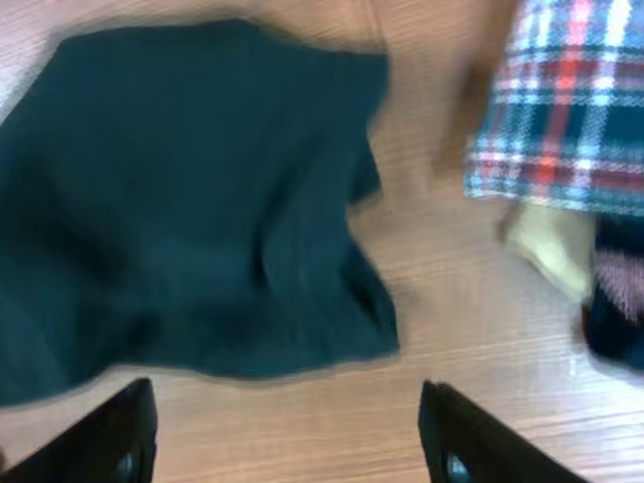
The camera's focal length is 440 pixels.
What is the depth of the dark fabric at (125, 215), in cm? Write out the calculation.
Actual size ≈ 16.9 cm
Endpoints: (101, 33), (145, 364)
Size in the image = √((145 - 101)² + (364 - 33)²) = 334 px
Depth = focal length × actual size / size in the image = 440 × 16.9 / 334 = 22.3 cm
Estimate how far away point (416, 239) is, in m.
0.20
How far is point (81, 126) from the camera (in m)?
0.21
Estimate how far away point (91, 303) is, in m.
0.23
